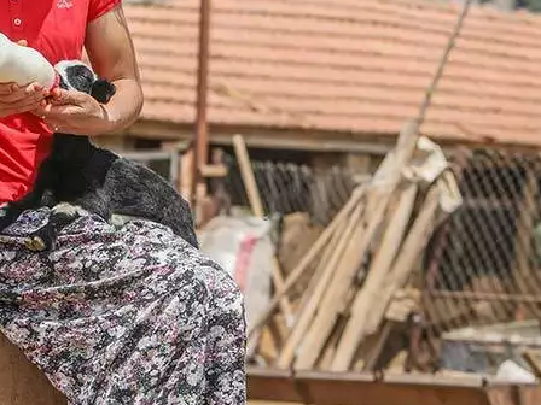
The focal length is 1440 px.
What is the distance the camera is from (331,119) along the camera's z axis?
1313cm

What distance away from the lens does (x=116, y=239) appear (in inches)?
126

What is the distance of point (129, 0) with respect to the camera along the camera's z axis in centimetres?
1187

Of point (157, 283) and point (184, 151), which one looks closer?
point (157, 283)

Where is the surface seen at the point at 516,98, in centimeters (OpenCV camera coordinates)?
(256, -109, 1493)

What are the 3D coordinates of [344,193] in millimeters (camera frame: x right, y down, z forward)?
(645, -79, 12499)

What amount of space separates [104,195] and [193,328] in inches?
15.2

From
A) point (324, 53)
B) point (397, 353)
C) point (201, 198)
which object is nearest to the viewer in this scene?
point (201, 198)

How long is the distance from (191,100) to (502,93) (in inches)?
151

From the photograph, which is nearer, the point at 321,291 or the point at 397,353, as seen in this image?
the point at 321,291

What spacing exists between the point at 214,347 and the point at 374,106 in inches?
422

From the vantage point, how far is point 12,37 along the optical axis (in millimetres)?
3279

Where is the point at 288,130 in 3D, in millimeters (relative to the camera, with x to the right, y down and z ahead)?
(157, -643, 12887)

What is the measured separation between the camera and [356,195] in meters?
9.69

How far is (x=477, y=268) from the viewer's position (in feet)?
44.9

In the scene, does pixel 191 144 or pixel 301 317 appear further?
pixel 191 144

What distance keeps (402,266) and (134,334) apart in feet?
20.7

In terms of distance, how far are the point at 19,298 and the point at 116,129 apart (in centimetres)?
45

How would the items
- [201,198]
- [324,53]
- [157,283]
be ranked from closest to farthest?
[157,283] → [201,198] → [324,53]

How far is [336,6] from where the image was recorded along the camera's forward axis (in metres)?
16.1

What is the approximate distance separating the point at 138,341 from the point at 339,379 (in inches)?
204

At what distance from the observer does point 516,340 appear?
10.6m

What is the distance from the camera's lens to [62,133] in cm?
327
